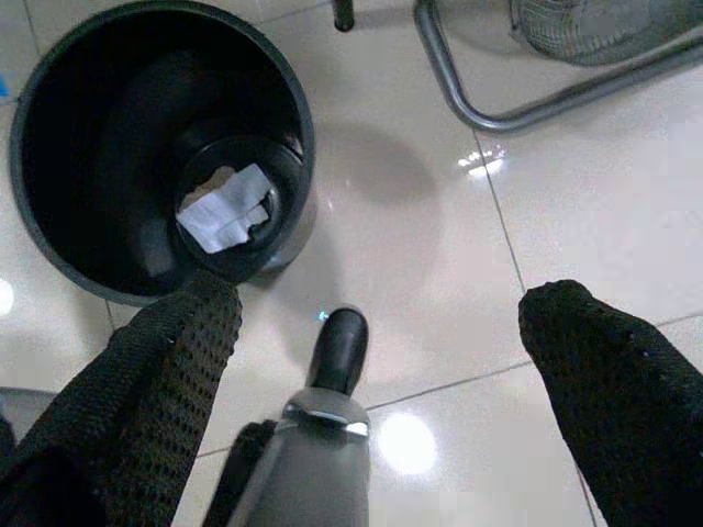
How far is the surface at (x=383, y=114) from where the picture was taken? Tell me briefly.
Depth: 0.631 m.
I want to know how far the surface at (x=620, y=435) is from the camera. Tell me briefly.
About 0.071 m.
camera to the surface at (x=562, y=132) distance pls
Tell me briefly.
Its depth is about 0.611 m.
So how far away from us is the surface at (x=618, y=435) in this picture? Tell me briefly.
Depth: 0.071 m.
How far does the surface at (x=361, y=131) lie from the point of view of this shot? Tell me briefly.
0.638 m from the camera.
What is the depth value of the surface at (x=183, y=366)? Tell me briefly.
It's 0.075 m away.
